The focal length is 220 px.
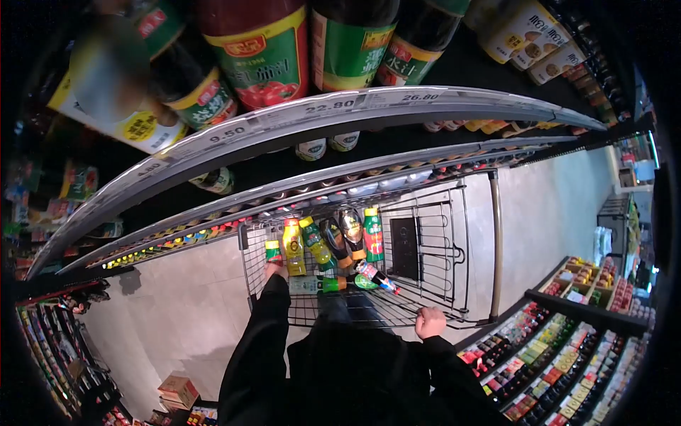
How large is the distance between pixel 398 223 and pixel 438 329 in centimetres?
40.3

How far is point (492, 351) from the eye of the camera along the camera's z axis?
1.134 meters

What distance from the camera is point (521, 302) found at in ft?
5.748

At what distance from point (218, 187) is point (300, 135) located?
0.273 m

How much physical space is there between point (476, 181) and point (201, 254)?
193.4 centimetres

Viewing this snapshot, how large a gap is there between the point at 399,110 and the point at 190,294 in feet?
5.594

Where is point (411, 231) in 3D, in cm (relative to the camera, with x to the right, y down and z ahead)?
(25.4, 4.2, 71.3)

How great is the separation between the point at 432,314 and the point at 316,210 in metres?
0.574

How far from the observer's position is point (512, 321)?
128.7 cm

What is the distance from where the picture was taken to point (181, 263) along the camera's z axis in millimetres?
1198

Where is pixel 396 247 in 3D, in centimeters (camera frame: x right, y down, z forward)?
(22.3, 10.8, 79.3)

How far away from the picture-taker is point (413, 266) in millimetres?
720

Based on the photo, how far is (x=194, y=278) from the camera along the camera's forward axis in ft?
4.053

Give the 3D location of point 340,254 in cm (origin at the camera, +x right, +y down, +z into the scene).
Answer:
(1.3, 14.2, 86.5)

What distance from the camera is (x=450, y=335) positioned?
1316mm

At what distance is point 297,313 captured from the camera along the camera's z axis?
4.494ft

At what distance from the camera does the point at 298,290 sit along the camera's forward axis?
818 millimetres
